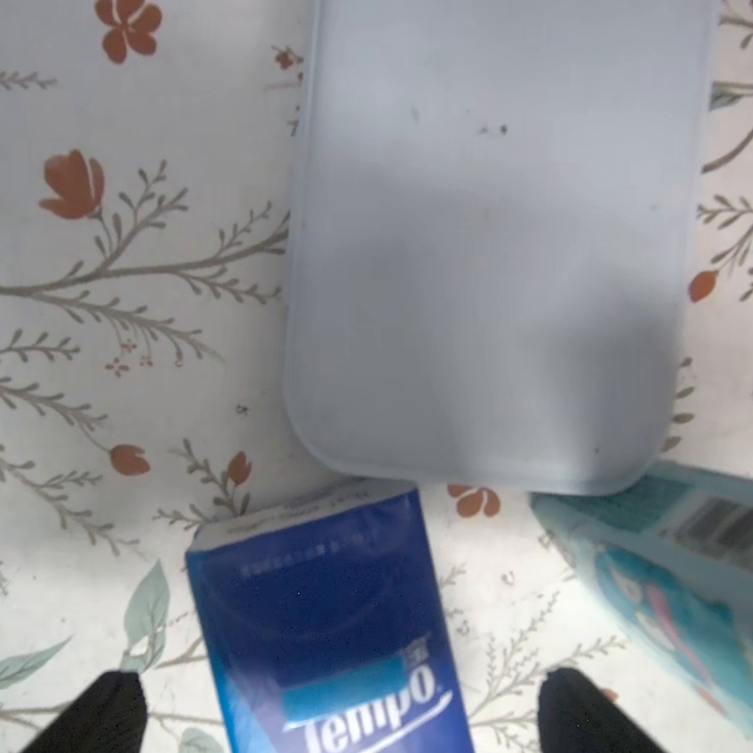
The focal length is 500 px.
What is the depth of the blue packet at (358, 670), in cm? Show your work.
True span ≈ 5.0 cm
Edge pixels: (220, 702), (450, 650)
Apparent span = √((450 − 220)² + (702 − 650)²) = 236 px
Distance = focal length × true span ÷ apparent span = 500 × 5.0 ÷ 236 = 10.6 cm
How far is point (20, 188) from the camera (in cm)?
12.1
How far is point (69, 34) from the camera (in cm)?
12.2
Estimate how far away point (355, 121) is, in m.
0.10
